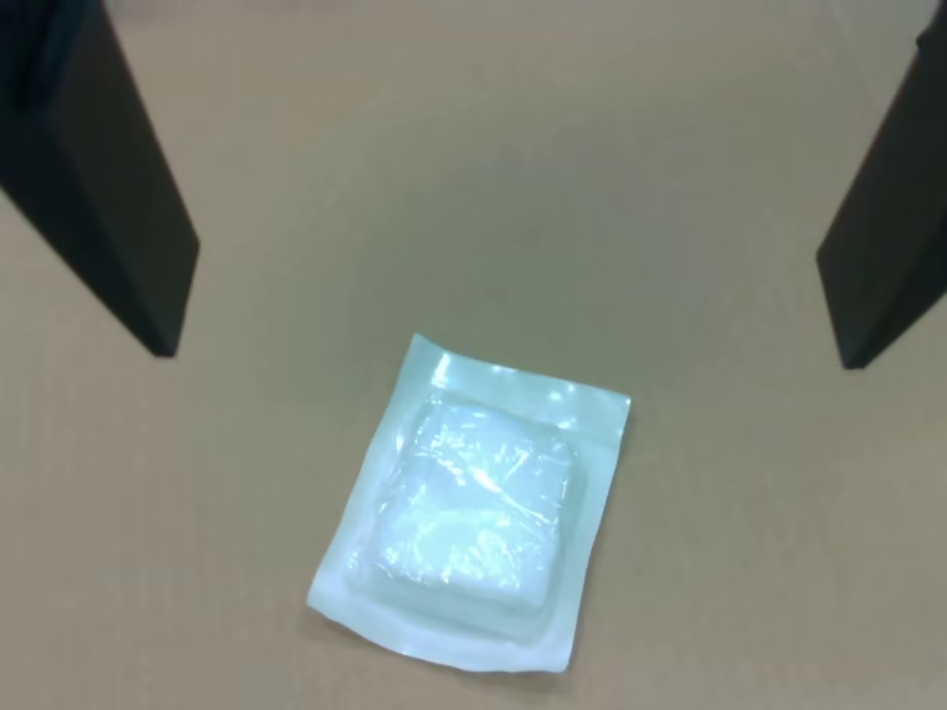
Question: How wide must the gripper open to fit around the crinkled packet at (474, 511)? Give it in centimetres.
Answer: Approx. 6.9 cm

